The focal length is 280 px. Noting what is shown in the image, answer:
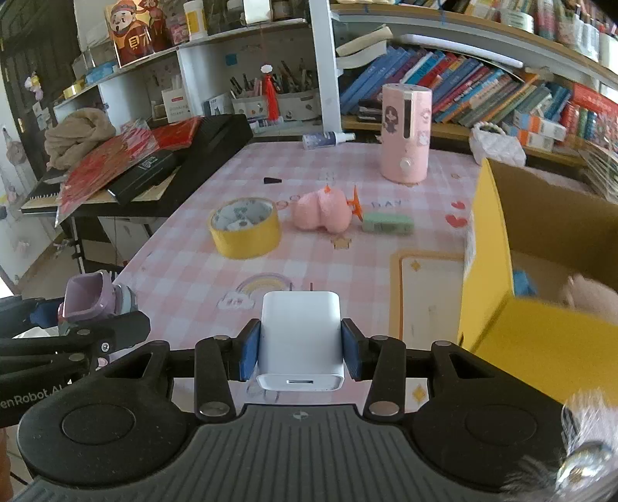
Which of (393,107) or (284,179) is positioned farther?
(284,179)

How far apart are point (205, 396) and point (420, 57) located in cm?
74.5

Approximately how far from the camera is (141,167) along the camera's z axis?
0.53m

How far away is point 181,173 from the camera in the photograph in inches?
21.30

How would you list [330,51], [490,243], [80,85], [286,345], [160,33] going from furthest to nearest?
[80,85], [160,33], [330,51], [490,243], [286,345]

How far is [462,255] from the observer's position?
32.2cm

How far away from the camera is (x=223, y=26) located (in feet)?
1.96

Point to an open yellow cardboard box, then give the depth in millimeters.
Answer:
[491,247], 197 millimeters

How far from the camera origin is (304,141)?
0.60 meters

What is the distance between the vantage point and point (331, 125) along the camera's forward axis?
24.41 inches

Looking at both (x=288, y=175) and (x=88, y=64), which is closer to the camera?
(x=288, y=175)

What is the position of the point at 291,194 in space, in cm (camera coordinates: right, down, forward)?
(-1.0, -10.1, 46.7)

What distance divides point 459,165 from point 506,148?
12.4 cm

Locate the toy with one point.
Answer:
(97, 301)

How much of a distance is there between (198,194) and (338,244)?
301 mm

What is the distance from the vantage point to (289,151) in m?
0.62

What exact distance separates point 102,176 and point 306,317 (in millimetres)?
737

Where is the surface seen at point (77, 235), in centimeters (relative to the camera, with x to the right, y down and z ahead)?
(-97.1, -9.4, 100.1)

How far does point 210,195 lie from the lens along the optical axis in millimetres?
502

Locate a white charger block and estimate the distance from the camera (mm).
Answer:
(300, 340), 122 mm
